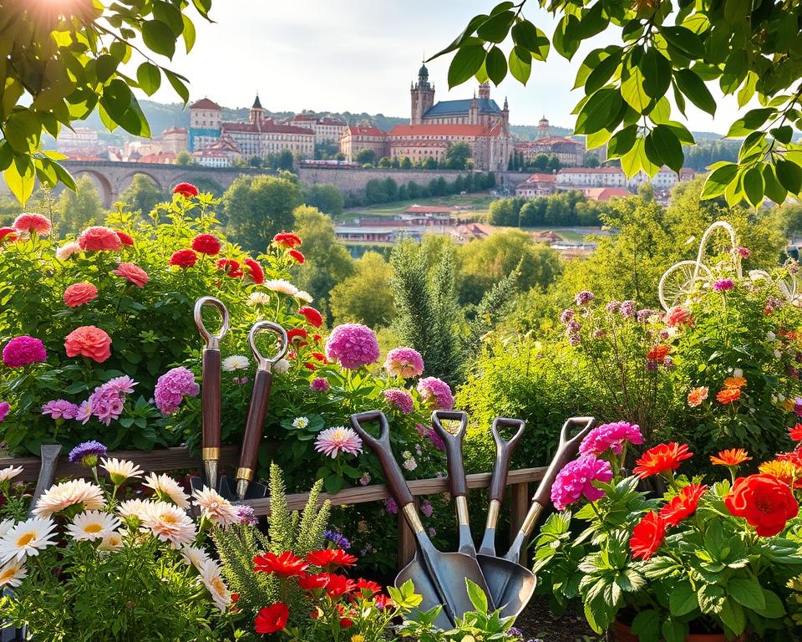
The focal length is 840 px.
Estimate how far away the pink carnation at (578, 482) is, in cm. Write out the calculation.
Endpoints: (553, 481), (610, 481)
True size ≈ 11.5 cm
Size in pixels = 610 - 553 = 57 px
Depth = focal length · true size / size in pixels = 840 · 11.5 / 57 = 169.5 cm
